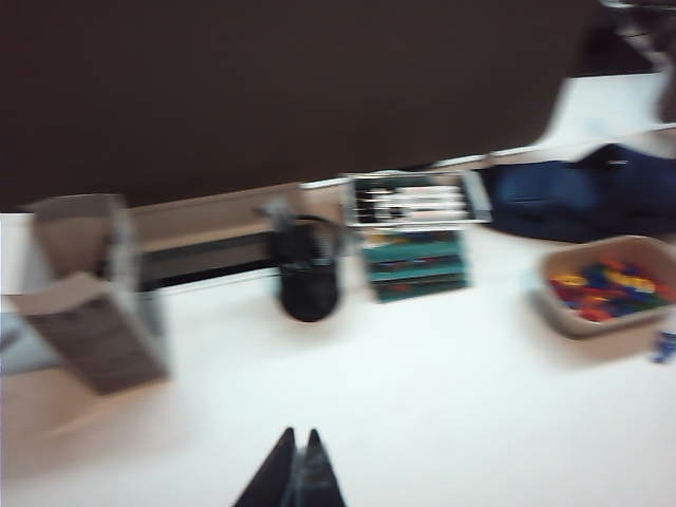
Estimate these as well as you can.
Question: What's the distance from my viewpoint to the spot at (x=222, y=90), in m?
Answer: 0.575

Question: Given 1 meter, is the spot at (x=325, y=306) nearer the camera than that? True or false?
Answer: True

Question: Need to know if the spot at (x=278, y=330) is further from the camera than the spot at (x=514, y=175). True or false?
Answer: False

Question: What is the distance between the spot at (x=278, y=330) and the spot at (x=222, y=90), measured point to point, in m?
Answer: 0.295

